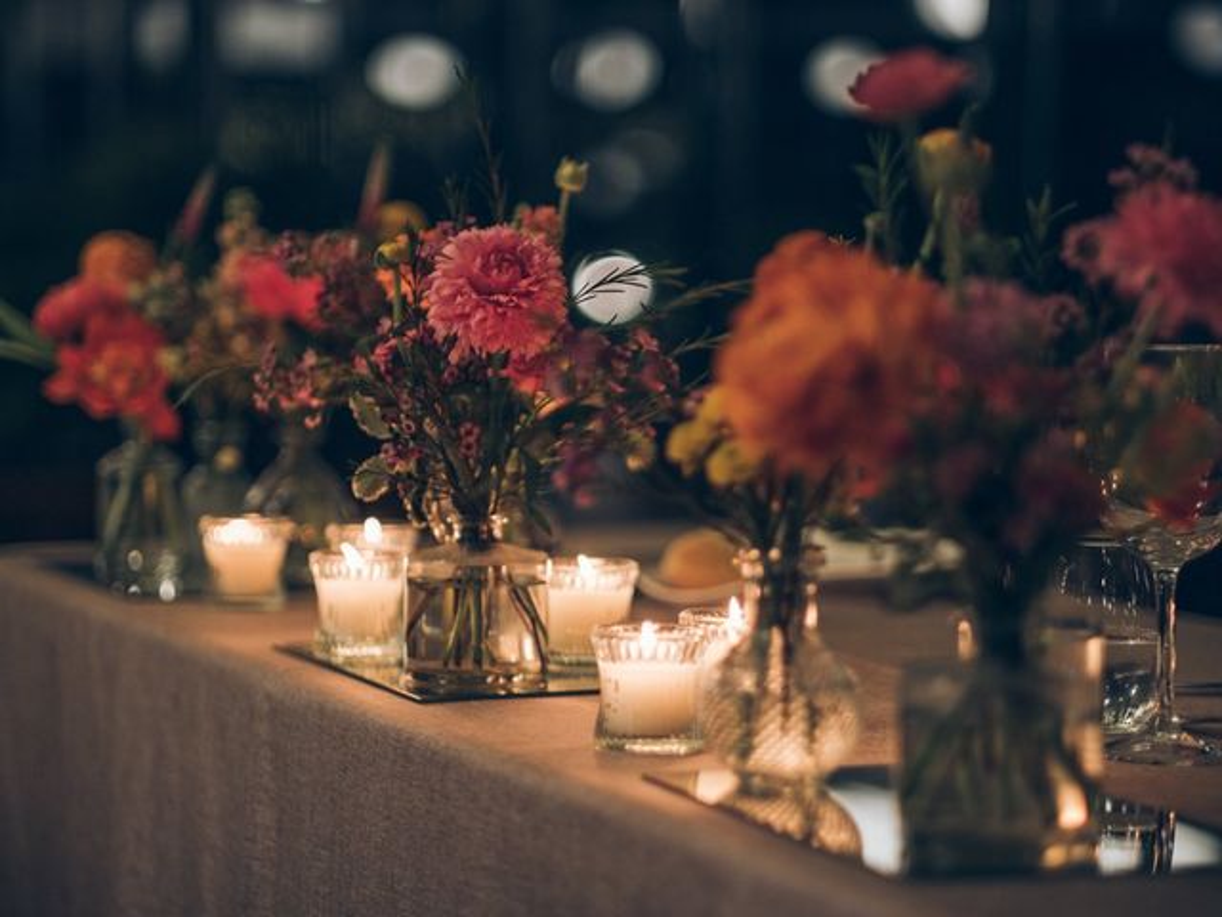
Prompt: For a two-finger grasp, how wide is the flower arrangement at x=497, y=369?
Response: ~0.17 metres.

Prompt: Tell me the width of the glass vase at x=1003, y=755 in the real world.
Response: ~0.08 metres.

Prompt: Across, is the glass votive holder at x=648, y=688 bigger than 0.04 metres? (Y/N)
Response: Y.

